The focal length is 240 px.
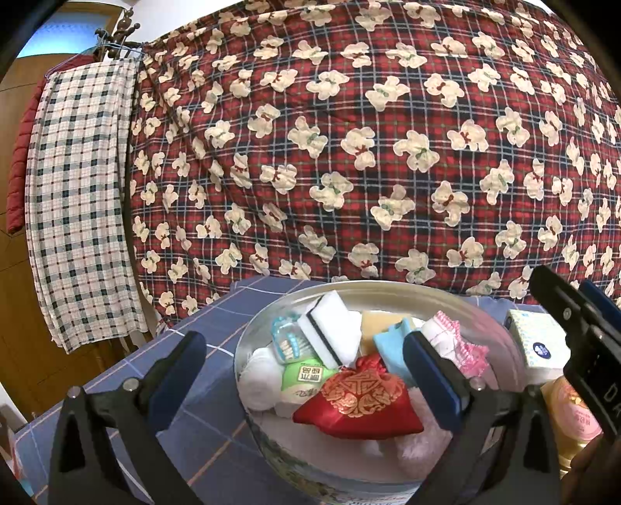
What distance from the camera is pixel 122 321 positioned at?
622mm

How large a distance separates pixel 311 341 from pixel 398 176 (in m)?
0.301

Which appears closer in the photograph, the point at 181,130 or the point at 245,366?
the point at 245,366

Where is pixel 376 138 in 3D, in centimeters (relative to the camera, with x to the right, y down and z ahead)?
(12.2, -21.4, 34.4)

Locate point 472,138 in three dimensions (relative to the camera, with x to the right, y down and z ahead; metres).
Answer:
(0.282, -0.213, 0.279)

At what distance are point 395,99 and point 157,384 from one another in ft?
1.475

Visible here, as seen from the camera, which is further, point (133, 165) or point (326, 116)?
point (133, 165)

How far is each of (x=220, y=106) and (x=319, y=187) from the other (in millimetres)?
310

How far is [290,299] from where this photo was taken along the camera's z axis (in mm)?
284

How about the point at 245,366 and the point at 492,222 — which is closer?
the point at 245,366

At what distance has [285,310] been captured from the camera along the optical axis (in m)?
0.274

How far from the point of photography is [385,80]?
0.999 ft

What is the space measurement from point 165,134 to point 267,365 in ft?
2.298

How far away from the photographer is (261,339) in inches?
8.95

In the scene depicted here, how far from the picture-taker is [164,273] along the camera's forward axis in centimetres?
64.3

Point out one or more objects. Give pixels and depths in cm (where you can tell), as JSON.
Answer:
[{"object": "round tin", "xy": [291, 461], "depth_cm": 9.3}, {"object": "white sponge", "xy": [330, 330], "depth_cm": 19.6}, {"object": "light blue cloth", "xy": [392, 345], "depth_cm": 20.3}, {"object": "pink-edged lace cloth", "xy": [458, 342]}, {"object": "pink fluffy cloth", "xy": [419, 446]}, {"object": "green-labelled packet", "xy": [305, 379], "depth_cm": 19.1}]

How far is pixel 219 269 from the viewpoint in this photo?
59.2 cm

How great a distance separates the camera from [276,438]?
15.1cm
